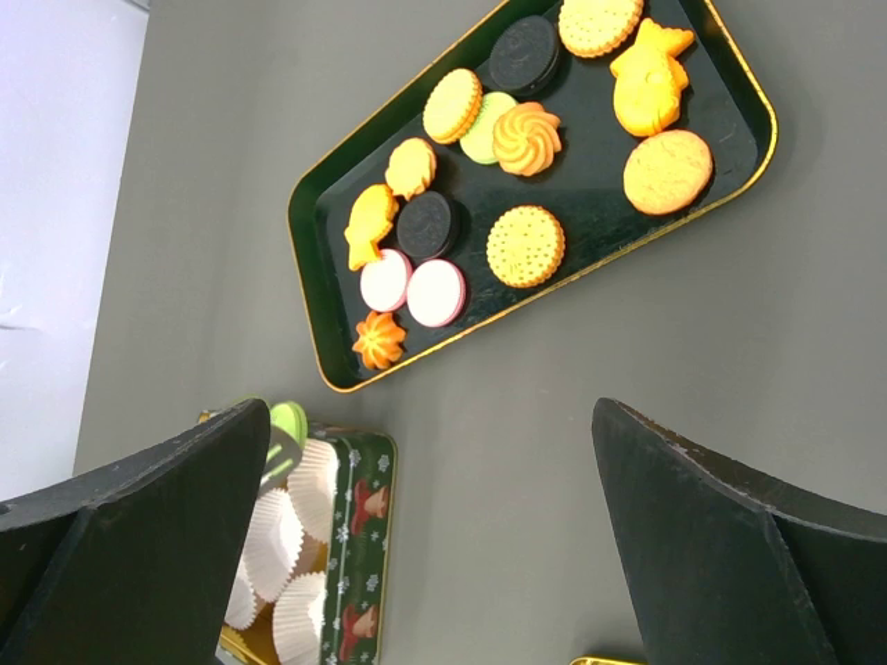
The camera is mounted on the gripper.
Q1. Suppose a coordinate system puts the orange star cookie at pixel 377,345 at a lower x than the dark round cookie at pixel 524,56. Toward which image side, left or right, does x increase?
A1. Right

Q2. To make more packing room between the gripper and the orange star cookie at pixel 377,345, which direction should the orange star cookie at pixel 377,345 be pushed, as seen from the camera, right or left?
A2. Left

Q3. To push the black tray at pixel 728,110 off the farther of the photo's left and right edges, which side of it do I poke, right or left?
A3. Right

